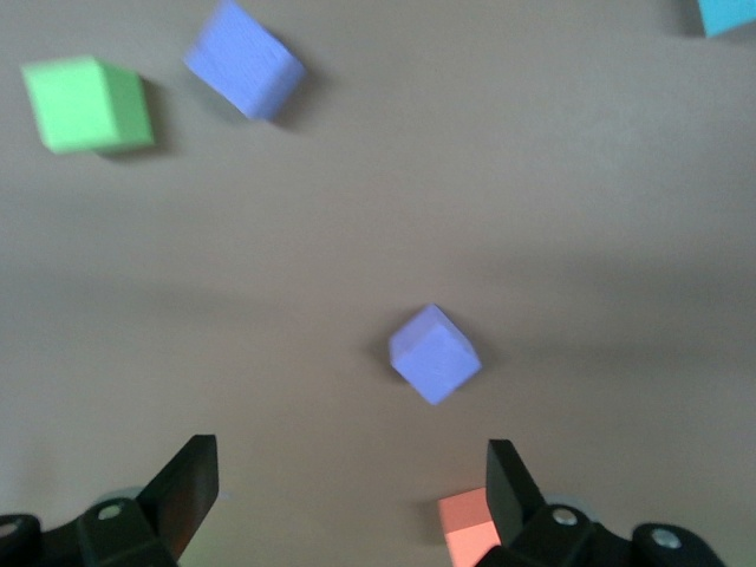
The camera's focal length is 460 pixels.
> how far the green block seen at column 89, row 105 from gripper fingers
The gap is 35.3 centimeters.
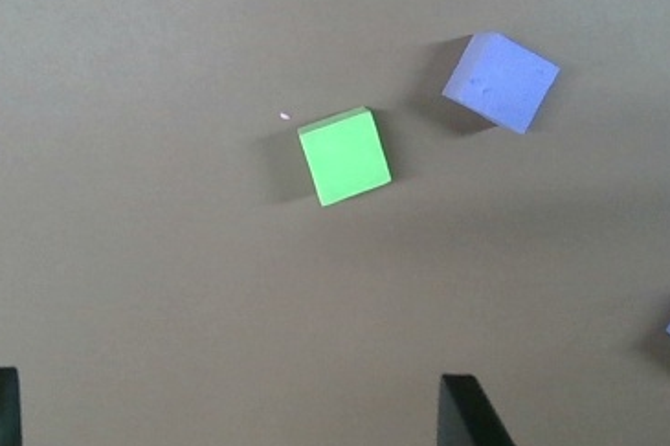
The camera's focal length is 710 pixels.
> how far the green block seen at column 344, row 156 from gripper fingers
The gap is 40.7 centimeters.
